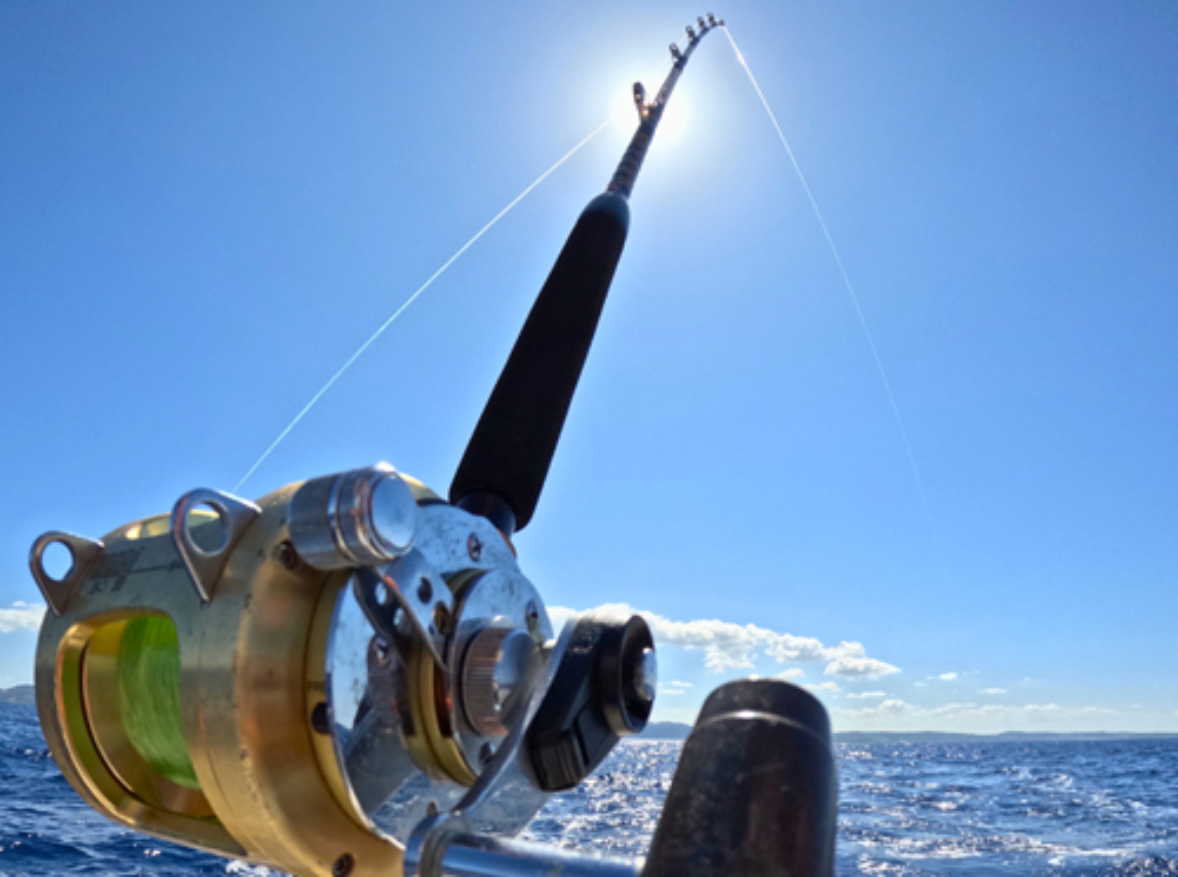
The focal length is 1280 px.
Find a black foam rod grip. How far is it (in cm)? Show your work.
Position in the image: (543, 373)
Edge pixels: (486, 515), (616, 194)
Size in pixels = sqrt((616 - 486)^2 + (515 - 194)^2) = 346 px
Real size: about 22.0 cm
Depth = focal length * real size / size in pixels = 1280 * 22.0 / 346 = 81.4 cm
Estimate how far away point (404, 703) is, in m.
0.53
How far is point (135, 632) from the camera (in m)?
0.61
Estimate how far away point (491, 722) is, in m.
0.54
